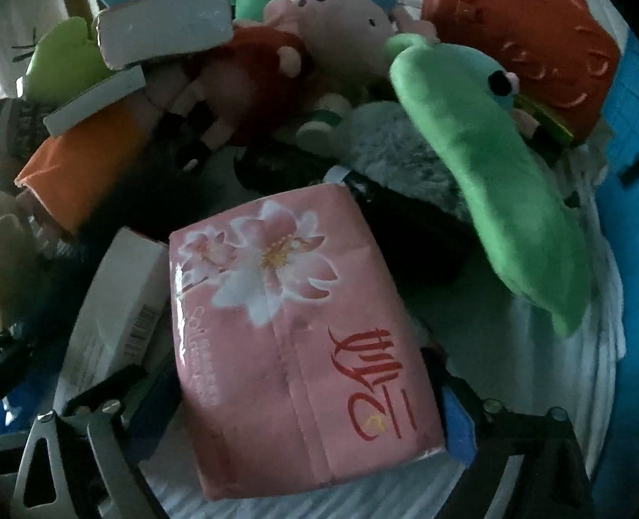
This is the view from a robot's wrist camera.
> Depth comparison between pixel (x=246, y=384) and pixel (x=320, y=243): which is farther?
Comparing how far pixel (x=246, y=384) and pixel (x=320, y=243) are from the camera, the farther is pixel (x=320, y=243).
> Depth comparison between the pink tissue pack located at (x=290, y=322) and pixel (x=513, y=357): which is farther?
Comparing how far the pink tissue pack located at (x=290, y=322) and pixel (x=513, y=357) are from the camera, the farther is pixel (x=513, y=357).
> Depth comparison between pixel (x=228, y=255) and pixel (x=410, y=458): which is farther?
Comparing how far pixel (x=228, y=255) and pixel (x=410, y=458) are from the camera, the farther is pixel (x=228, y=255).
> Tell me how far it is between pixel (x=246, y=384) and pixel (x=513, y=357).
From pixel (x=246, y=384) to pixel (x=513, y=357) it is 5 in.
> From the camera, how far is pixel (x=364, y=306)?
The distance from the camera to pixel (x=364, y=306) is 4 in.
> How far away from the viewer does pixel (x=157, y=383) sit?
In this image, the depth of pixel (x=157, y=383) is roughly 3 in.
